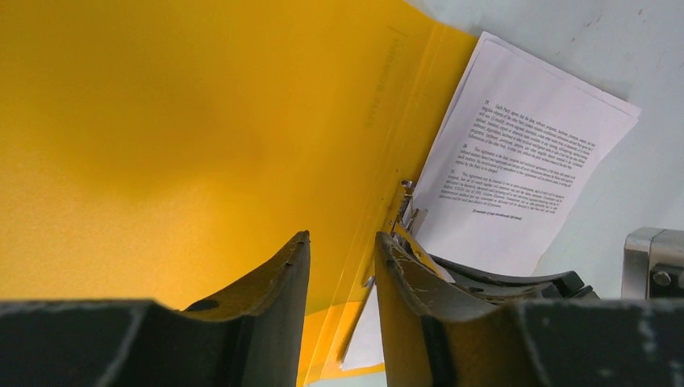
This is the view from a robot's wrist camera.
| camera depth of the point at (483,265) (cm) | 35.2 |
| camera depth of the point at (570,201) (cm) | 36.2 |
| camera depth of the point at (380,369) (cm) | 35.8 |
| camera depth of the point at (432,284) (cm) | 8.7 |
| camera depth of the point at (264,192) (cm) | 20.8 |
| camera depth of the point at (111,336) (cm) | 3.1 |
| the point at (470,70) distance to camera (cm) | 23.2 |
| d(the point at (264,192), the point at (483,265)) (cm) | 24.9 |
